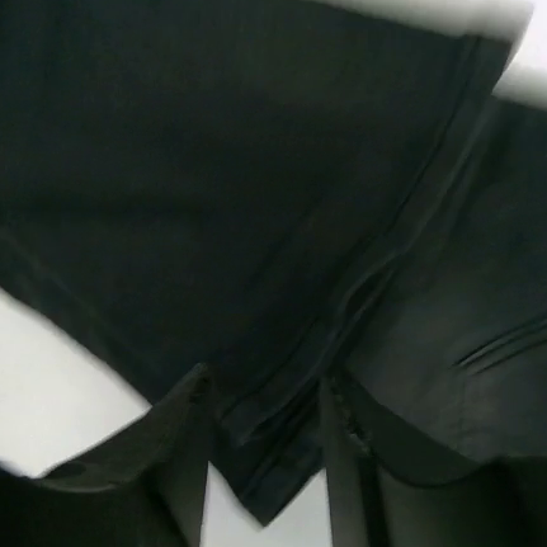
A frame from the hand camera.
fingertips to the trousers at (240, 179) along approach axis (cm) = 13
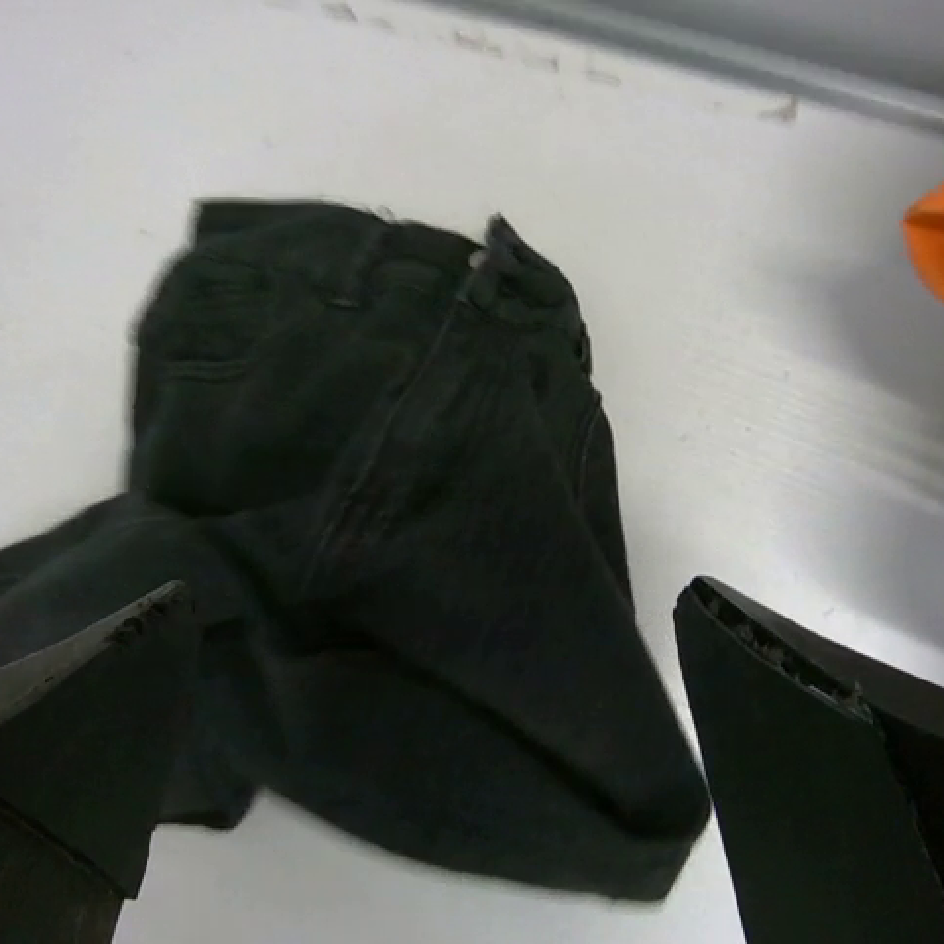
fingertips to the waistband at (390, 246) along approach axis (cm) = 23
